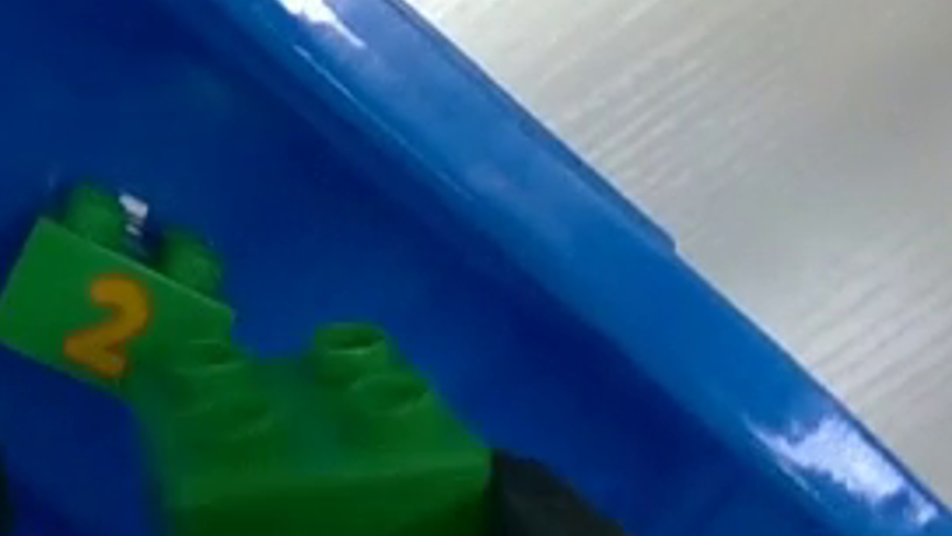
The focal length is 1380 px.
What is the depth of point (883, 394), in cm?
24.9
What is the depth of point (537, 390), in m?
0.24
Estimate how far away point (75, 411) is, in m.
0.23
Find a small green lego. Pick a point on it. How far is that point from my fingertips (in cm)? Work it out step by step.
Where the fingertips would meet: pixel (238, 481), depth: about 14.9 cm
Small green lego: pixel (323, 485), depth: about 13.9 cm
Forward = object depth - fingertip depth = 13.9 - 14.9 = -1.0 cm
Right of the fingertips: about 0.9 cm
Down from the fingertips: about -0.1 cm
Straight-line distance = sqrt(forward^2 + right^2 + down^2) = sqrt((-1.0)^2 + 0.9^2 + (-0.1)^2) = 1.3 cm
